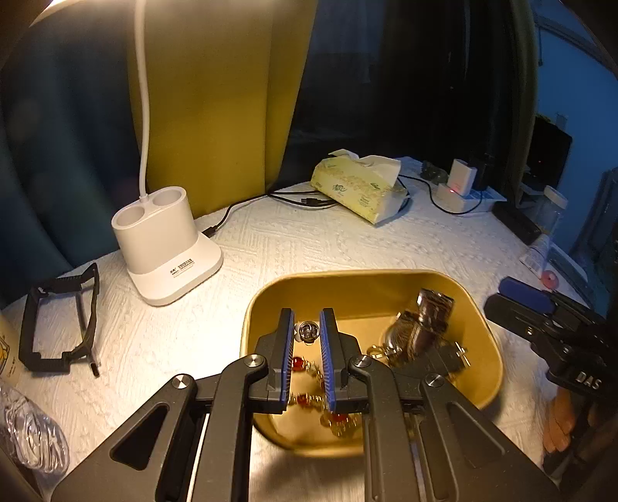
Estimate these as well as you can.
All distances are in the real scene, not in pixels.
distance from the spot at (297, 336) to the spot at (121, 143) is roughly 29.0 centimeters
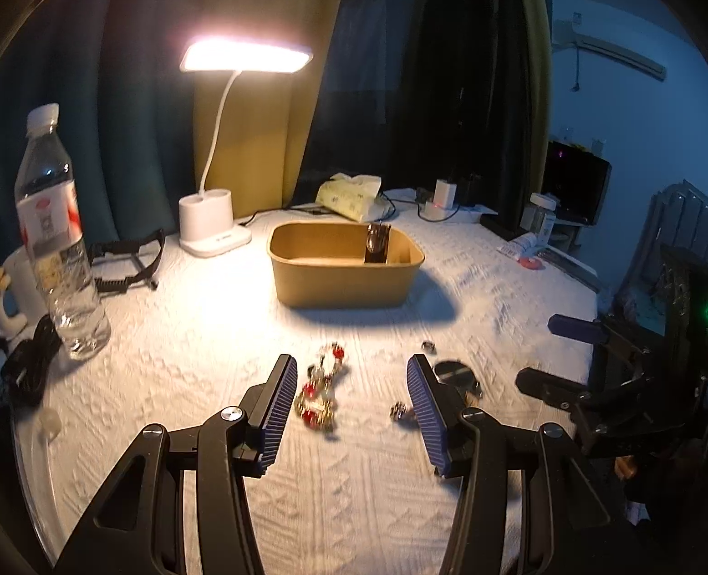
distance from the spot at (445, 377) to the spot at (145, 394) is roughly 24.1 centimeters
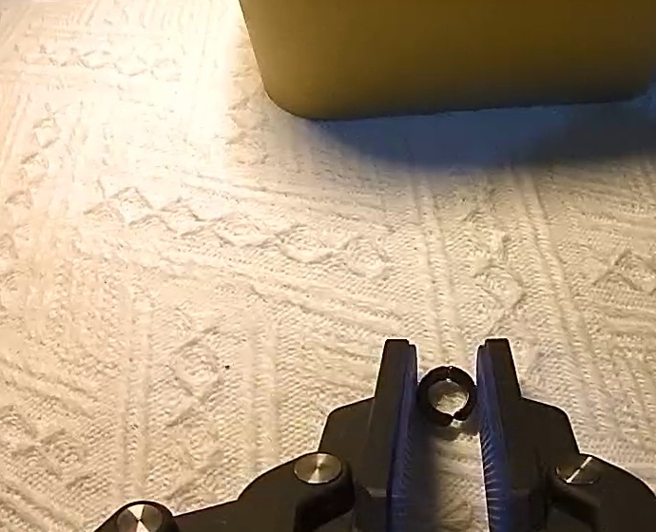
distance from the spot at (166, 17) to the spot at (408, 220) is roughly 14.3 centimeters
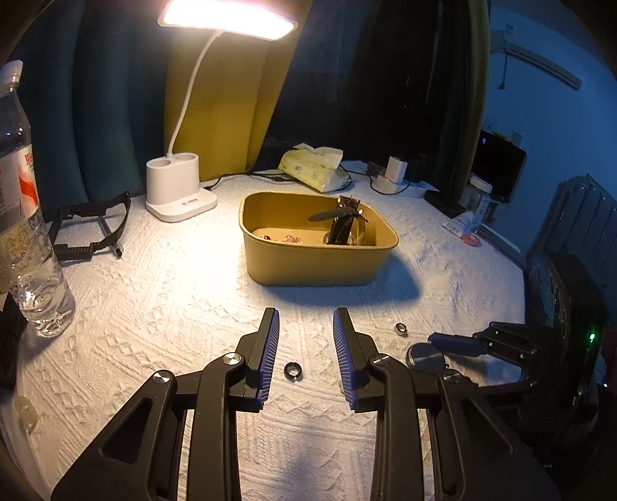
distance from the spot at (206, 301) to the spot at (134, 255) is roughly 11.8 centimeters
